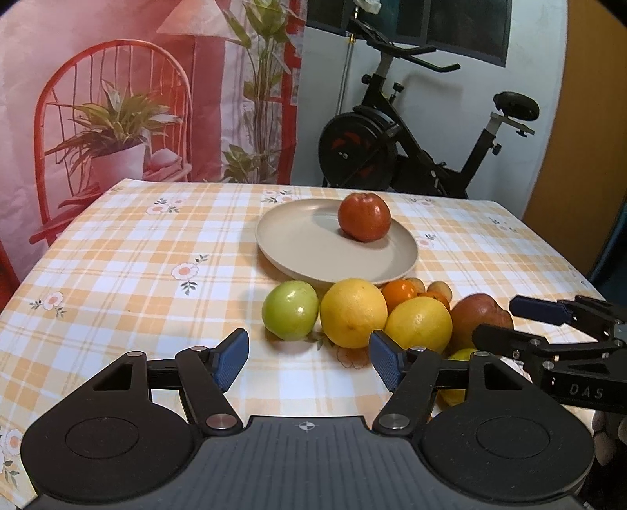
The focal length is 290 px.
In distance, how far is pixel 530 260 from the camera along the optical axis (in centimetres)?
39.5

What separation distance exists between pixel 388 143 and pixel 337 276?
1.155 metres

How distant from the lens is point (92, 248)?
31.5cm

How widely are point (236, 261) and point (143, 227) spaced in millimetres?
165

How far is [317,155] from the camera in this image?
1655mm

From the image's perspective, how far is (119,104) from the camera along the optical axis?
1.478ft

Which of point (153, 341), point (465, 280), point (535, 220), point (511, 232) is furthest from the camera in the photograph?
point (535, 220)

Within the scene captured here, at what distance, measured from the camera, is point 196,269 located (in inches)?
12.13

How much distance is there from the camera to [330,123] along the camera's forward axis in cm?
143.1

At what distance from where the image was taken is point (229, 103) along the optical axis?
0.729 metres

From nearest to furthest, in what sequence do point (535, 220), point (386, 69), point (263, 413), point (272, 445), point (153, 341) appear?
point (272, 445) < point (263, 413) < point (153, 341) < point (535, 220) < point (386, 69)

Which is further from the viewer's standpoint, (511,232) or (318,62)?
(318,62)

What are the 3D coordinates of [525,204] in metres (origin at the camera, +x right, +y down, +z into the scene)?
(1.102, -0.308, 1.146)

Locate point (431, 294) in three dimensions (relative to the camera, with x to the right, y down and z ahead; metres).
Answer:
(0.120, 0.027, 0.264)

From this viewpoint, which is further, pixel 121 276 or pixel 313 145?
pixel 313 145

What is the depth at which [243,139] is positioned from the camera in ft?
2.775

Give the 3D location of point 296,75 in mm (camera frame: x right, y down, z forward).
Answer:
(-35, -692, 905)

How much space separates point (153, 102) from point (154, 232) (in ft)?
1.266

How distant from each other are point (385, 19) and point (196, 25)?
1.434 meters

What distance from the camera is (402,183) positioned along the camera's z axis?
133.8 cm

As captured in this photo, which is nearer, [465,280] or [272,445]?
[272,445]

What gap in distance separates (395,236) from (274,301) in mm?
219

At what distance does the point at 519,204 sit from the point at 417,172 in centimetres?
58.0
